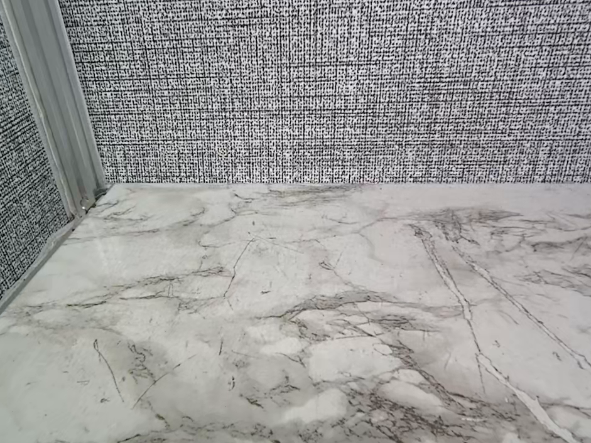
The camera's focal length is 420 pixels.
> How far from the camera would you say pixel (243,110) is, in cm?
Approximately 49.8 cm.
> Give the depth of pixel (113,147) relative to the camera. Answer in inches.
Approximately 20.4 in.
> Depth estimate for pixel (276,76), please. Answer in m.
Approximately 0.484 m.
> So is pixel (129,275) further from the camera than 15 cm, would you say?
Yes.
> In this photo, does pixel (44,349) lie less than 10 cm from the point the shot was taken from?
No.
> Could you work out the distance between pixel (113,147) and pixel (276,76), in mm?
Approximately 219 mm.
